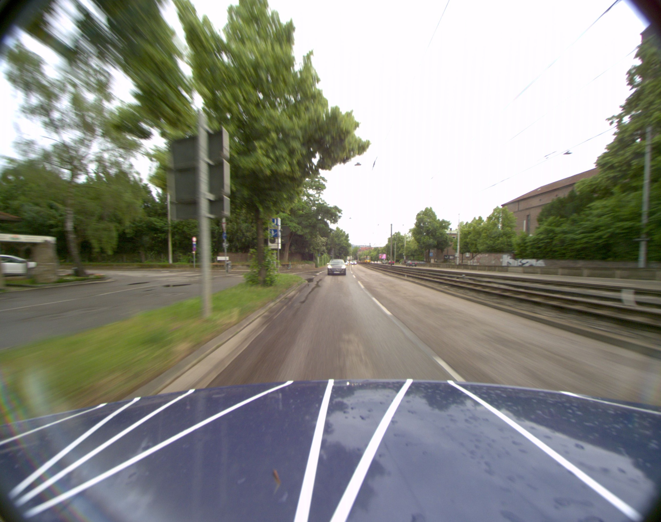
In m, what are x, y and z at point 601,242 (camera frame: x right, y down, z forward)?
(21.75, -1.70, 18.69)

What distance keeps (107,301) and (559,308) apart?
52.9ft

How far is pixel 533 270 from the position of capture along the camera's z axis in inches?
939

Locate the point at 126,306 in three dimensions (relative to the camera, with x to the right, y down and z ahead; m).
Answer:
(-6.94, 1.44, 7.83)

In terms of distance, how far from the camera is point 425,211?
63.9 meters

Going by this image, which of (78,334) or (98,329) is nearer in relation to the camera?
(78,334)

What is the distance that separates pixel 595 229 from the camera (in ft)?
64.6

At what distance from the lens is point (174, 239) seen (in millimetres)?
28731

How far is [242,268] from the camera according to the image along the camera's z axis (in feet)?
96.1

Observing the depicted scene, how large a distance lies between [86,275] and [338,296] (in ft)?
51.4

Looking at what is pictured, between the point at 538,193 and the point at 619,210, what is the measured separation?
56409 millimetres

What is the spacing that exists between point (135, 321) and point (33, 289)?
39.7 ft

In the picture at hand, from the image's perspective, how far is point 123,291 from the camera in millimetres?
11838

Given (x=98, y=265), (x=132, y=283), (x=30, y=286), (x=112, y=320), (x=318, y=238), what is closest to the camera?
(x=112, y=320)

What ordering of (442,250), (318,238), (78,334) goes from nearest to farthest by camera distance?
(78,334), (318,238), (442,250)

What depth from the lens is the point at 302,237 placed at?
38348 mm

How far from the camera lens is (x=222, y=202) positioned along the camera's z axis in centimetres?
506

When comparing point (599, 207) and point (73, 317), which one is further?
point (599, 207)

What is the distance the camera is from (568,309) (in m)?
7.01

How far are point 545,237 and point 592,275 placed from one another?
7058 millimetres

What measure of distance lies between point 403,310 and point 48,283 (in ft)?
58.4

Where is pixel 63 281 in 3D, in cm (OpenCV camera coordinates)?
(-1500, 97, 1298)

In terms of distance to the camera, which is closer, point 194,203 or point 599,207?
point 194,203
